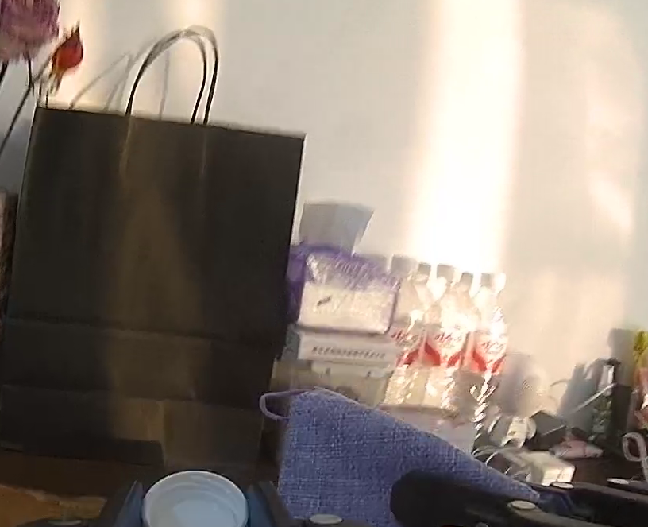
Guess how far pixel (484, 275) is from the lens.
Depth: 74.0 centimetres.
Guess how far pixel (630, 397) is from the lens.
Depth: 80.1 centimetres.
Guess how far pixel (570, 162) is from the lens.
Depth: 79.7 centimetres.
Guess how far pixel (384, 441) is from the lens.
Depth: 19.6 centimetres.
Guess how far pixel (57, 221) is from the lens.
Depth: 49.8 centimetres.
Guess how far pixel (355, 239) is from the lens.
Depth: 56.2 centimetres.
